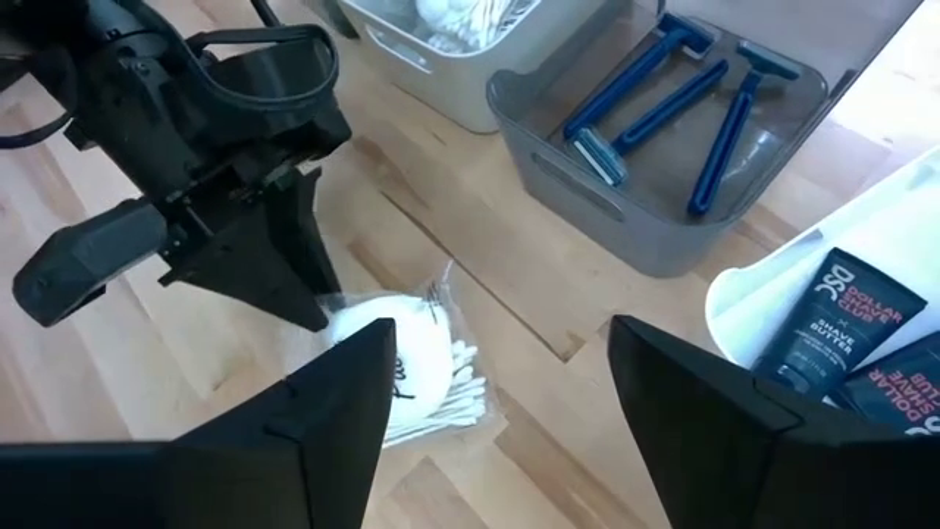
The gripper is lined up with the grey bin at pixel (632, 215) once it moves 6.3 centimeters right and 0.0 centimeters up.
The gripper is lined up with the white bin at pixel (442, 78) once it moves 2.6 centimeters left and 5.8 centimeters up.
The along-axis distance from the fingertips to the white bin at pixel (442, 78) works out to 20.8 centimeters.
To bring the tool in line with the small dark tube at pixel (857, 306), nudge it right.
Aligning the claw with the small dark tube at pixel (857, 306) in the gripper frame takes 17.9 centimeters right and 4.5 centimeters down.
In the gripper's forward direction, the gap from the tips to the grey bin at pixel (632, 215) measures 11.2 centimeters.
